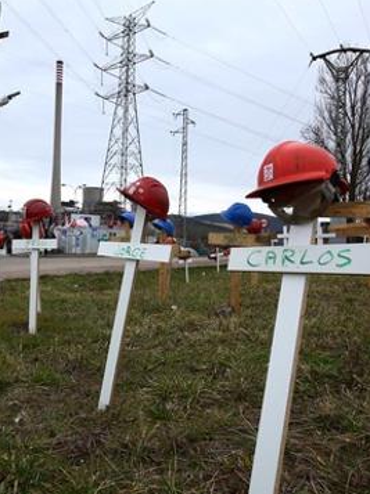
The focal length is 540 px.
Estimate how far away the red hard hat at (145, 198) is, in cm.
330.7
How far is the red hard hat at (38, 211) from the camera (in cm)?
574.6
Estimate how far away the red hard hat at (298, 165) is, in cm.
197.9
